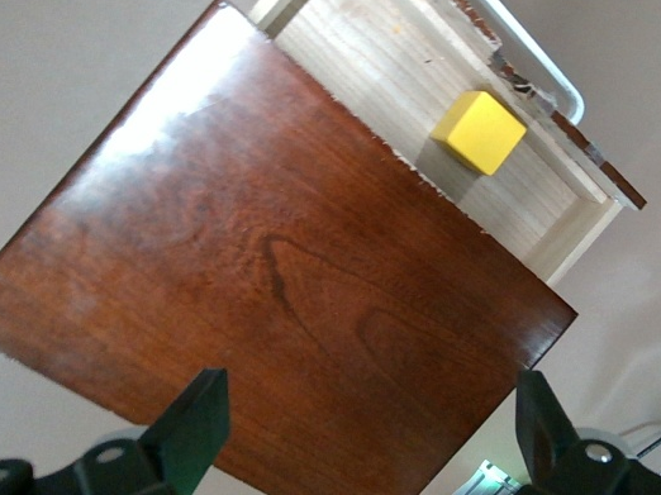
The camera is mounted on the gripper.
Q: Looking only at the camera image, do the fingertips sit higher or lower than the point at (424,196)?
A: lower
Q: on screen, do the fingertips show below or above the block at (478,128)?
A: below
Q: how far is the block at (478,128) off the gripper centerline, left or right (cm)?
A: right 6.7 cm
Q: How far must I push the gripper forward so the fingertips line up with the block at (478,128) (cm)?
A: around 22.5 cm
